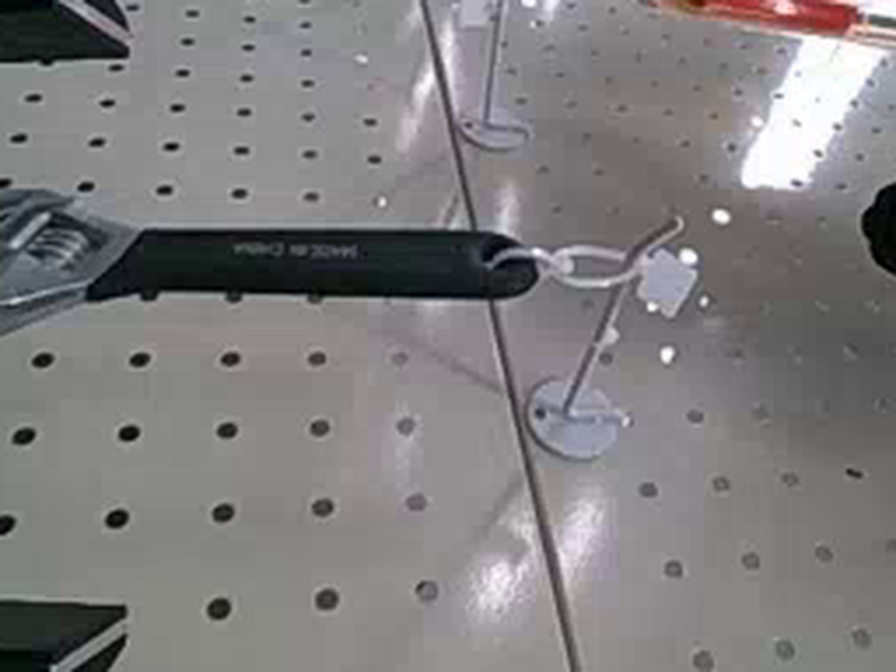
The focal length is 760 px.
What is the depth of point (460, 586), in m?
0.227
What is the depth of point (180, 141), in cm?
32.8
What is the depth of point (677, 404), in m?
0.292
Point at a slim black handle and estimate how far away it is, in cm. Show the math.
Location: (330, 264)
Edge pixels: (113, 266), (533, 266)
Size in the image = 533 - 113 = 420 px
True size ≈ 9.9 cm
Distance = focal length * true size / size in the image = 760 * 9.9 / 420 = 17.9 cm
